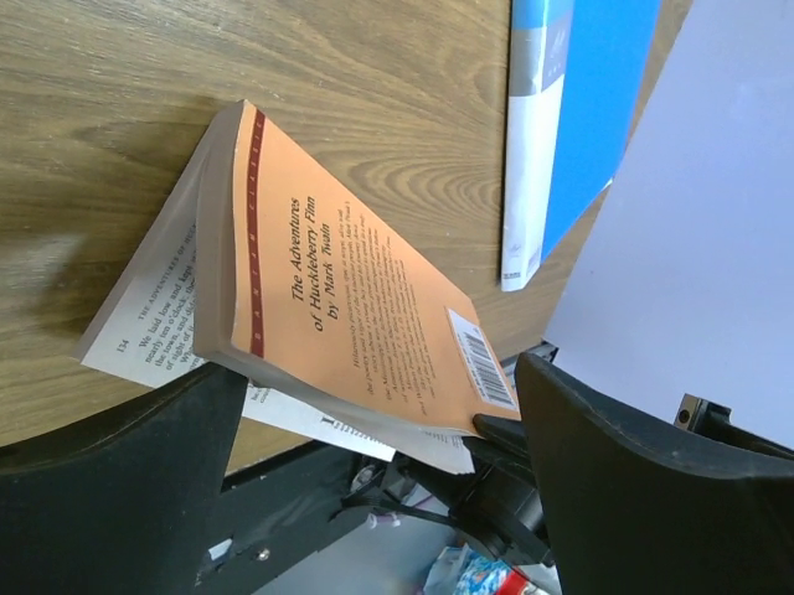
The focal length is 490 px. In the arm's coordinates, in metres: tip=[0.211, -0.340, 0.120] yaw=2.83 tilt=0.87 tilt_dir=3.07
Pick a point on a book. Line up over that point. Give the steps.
Book: pixel (320, 306)
Spot straight below the gripper: (339, 338)
Gap right in the picture ≈ 0.002 m
Gap up in the picture ≈ 0.007 m
Picture right, in the arm's axes = (cos(yaw), sin(yaw)) = (cos(2.83), sin(2.83)) = (-0.952, 0.307)
Picture up, in the arm's axes = (-sin(yaw), cos(yaw)) = (-0.307, -0.952)
Move = gap right × picture right + gap up × picture up = 0.002 × (-0.952, 0.307) + 0.007 × (-0.307, -0.952) = (-0.004, -0.006) m
Target = tip + move = (0.211, -0.340) + (-0.004, -0.006) = (0.207, -0.346) m
Length of the move = √((-0.004)² + (-0.006)²) = 0.007 m
Lined up to begin with (within 0.02 m)? 0.007 < 0.02, so yes
